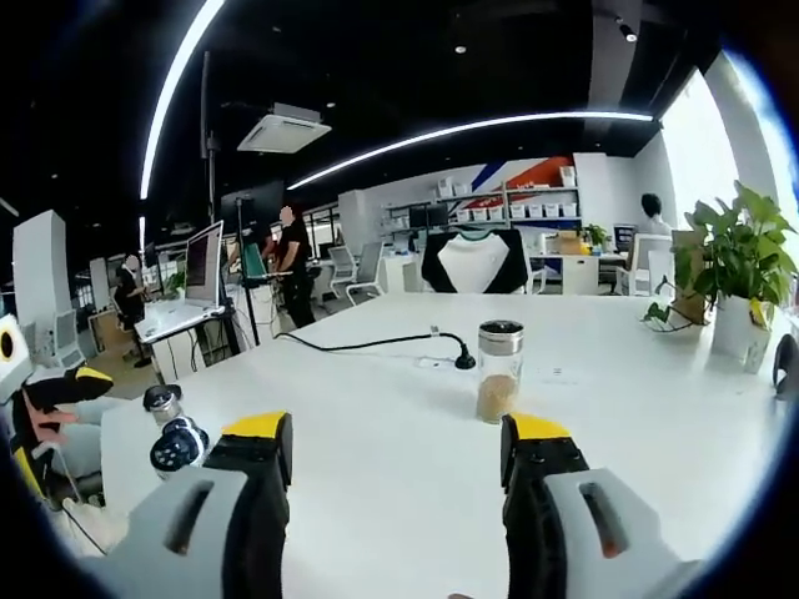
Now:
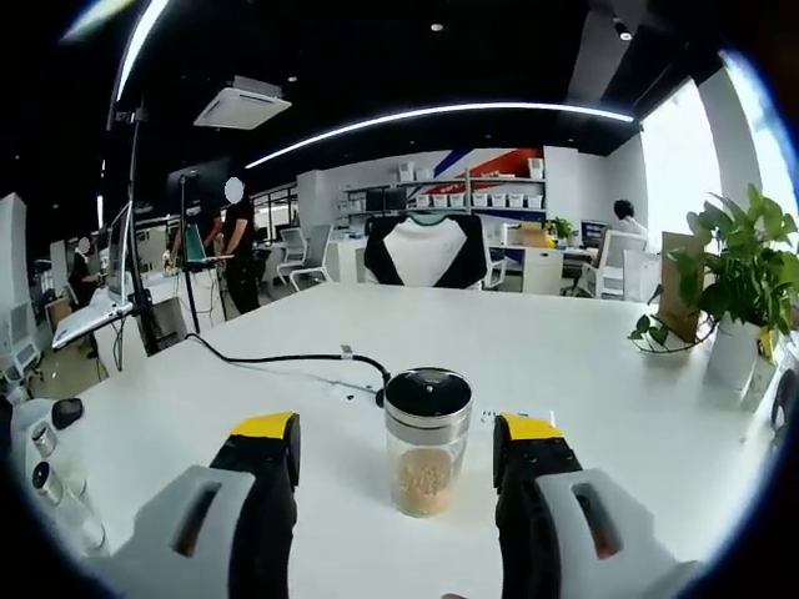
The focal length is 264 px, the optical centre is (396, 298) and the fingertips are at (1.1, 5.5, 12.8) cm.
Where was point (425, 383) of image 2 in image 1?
[499, 325]
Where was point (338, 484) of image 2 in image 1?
[432, 414]
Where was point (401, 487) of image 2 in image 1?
[483, 404]
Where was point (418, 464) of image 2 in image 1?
[494, 385]
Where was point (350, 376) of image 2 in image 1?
[433, 351]
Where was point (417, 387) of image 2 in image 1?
[499, 326]
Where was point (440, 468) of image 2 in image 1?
[508, 384]
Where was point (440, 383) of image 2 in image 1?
[509, 324]
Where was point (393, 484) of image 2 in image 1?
[478, 403]
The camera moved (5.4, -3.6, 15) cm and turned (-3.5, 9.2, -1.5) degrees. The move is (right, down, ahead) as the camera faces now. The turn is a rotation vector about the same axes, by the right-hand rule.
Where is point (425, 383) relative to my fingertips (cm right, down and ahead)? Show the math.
Same point in image 1: (499, 325)
Lens distortion: small
Corrected for the turn = (499, 325) rotated by (3.5, -9.2, 1.5) degrees = (452, 310)
Parallax in y = 310 − 383 = -73 px
Pixels from centre = 310 − 298 = 12 px
Depth = (focal length × move down − pixels from centre × move ahead) / parallax = (264 × (-3.6) − 12 × 15) / (-73) = (-950.4 − 180) / (-73) = -1130.4 / (-73) = 15.5 cm
Right of the camera ≈ 1.8 cm
Down from the camera ≈ 5.2 cm
From the fingertips = (right, down, depth) − fingertips = (1.8, 5.2, 15.5) − (1.1, 5.5, 12.8) = (0.7, -0.3, 2.7) cm
Would the fingertips close on that exact spot? no
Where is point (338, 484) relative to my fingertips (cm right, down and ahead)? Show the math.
Same point in image 1: (432, 414)
Lens distortion: too large to triangulate
Estimated depth ≈ 19.1 cm
Right of the camera ≈ -5.2 cm
Down from the camera ≈ 16.9 cm
From the fingertips = (right, down, depth) − fingertips = (-5.2, 16.9, 19.1) − (1.1, 5.5, 12.8) = (-6.3, 11.4, 6.3) cm
Would the fingertips close on that exact spot? no
